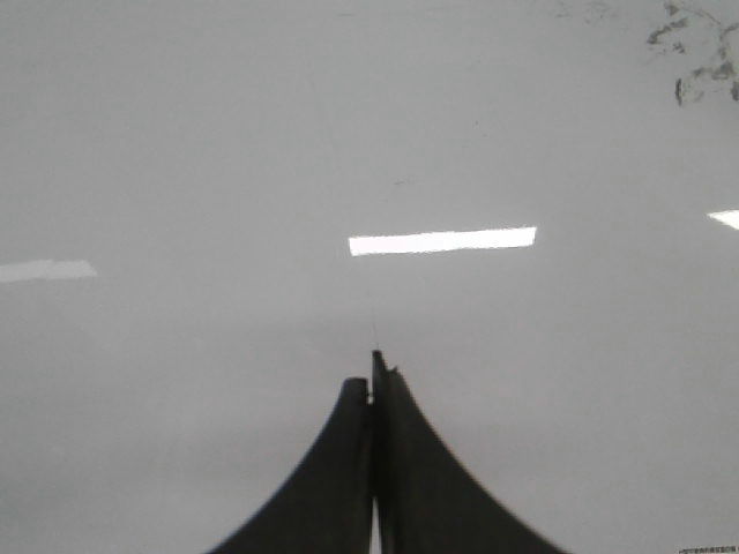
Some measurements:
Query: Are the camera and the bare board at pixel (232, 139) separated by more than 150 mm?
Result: yes
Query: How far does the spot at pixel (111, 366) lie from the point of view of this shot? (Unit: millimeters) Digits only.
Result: 331
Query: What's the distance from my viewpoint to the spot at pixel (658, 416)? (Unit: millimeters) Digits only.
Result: 313
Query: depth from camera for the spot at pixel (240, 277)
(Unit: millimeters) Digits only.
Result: 327
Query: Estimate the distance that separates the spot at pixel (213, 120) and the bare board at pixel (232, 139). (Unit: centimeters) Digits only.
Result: 1.6
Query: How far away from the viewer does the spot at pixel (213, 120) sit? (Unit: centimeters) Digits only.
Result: 33.1
